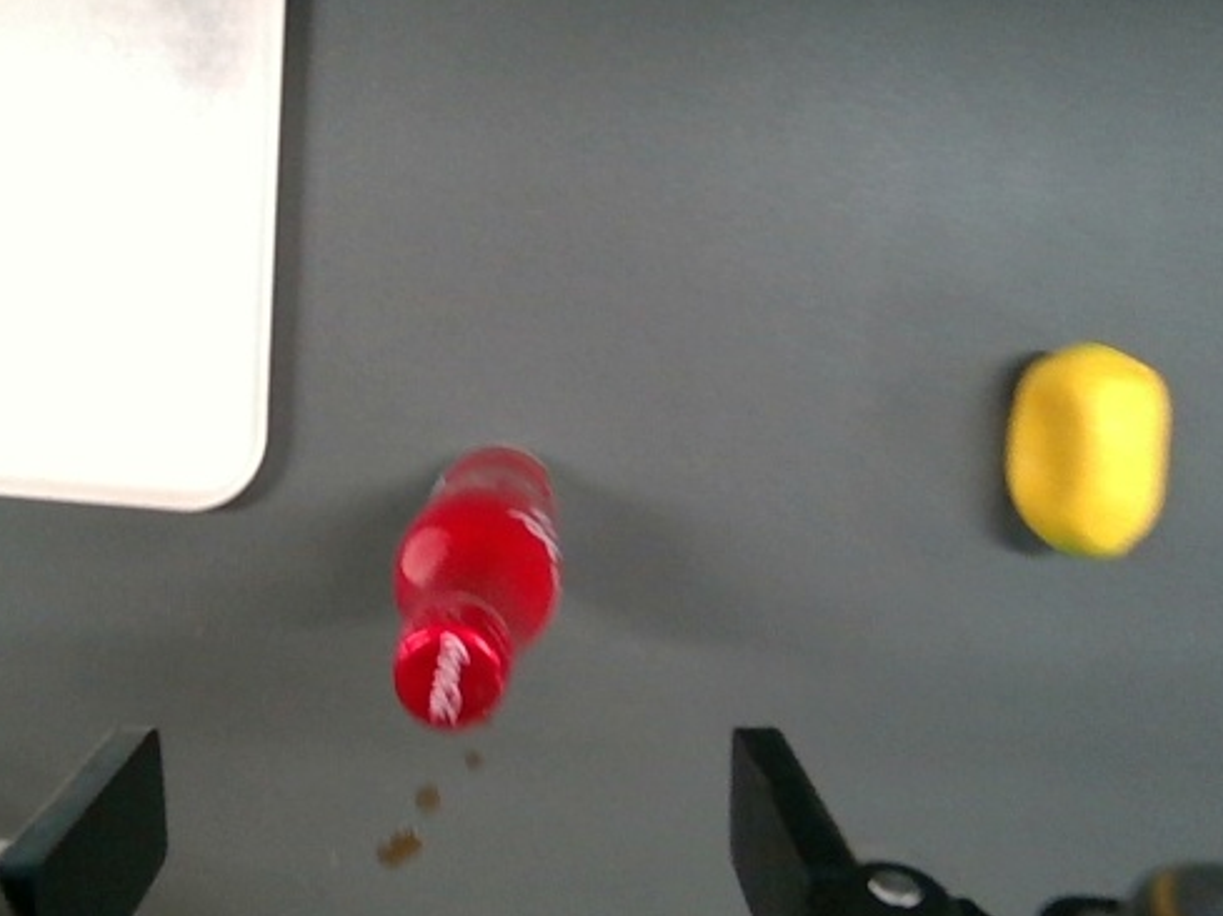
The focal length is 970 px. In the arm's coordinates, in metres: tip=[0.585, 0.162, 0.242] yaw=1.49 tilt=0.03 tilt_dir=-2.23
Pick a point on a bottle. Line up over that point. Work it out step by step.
Bottle: pixel (476, 559)
Where the gripper would land: (470, 586)
Error right in the picture: about 0.000 m
Error up in the picture: about 0.000 m
Picture right, in the arm's axes = (cos(yaw), sin(yaw)) = (cos(1.49), sin(1.49)) = (0.081, 0.997)
Picture up, in the arm's axes = (-sin(yaw), cos(yaw)) = (-0.997, 0.081)
Move = error right * picture right + error up * picture up = 0.000 * (0.081, 0.997) + 0.000 * (-0.997, 0.081) = (0.000, 0.000) m
Target = tip + move = (0.585, 0.162) + (0.000, 0.000) = (0.585, 0.162) m
Length of the move = sqrt(0.000^2 + 0.000^2) = 0.000 m
Lined up before moving (within 0.02 m)? 0.000 < 0.02, so yes
